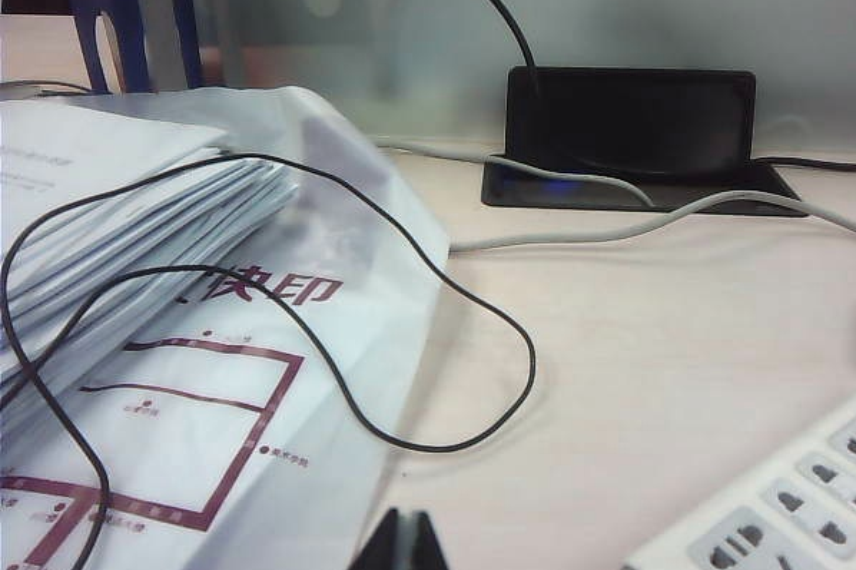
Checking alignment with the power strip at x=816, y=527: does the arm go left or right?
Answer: Right.
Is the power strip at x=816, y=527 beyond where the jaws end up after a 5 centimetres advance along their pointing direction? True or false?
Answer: True.
